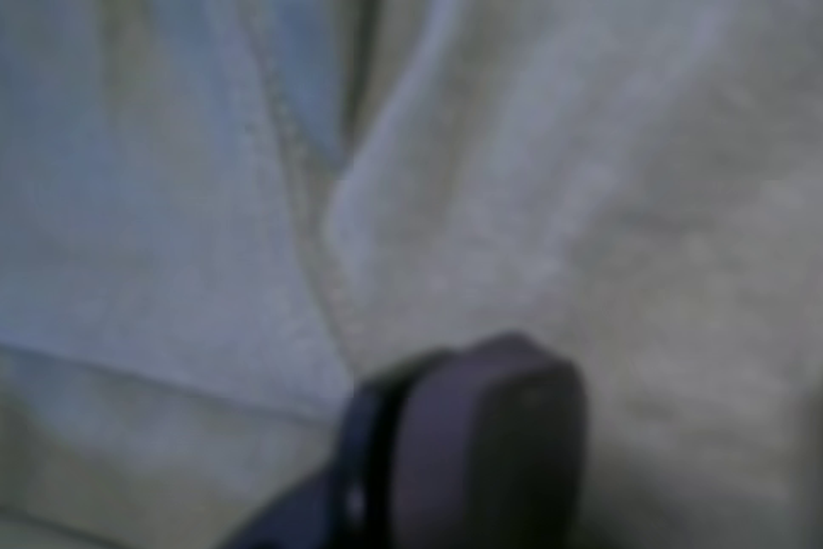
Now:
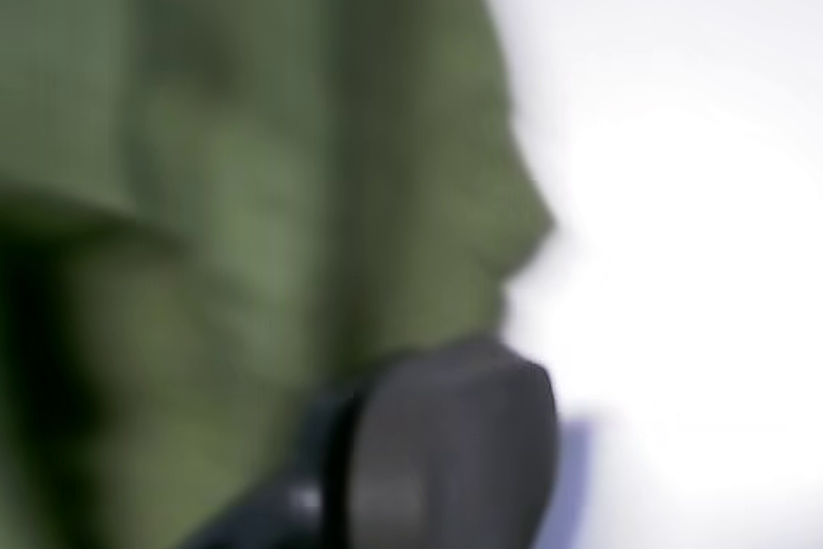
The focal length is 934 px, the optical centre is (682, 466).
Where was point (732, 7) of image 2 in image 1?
out of view
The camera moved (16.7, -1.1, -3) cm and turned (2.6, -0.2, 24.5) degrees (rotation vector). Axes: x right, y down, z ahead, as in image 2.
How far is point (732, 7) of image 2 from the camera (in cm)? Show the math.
Same point in image 1: out of view, so can't triangulate
Depth ≈ 14.3 cm
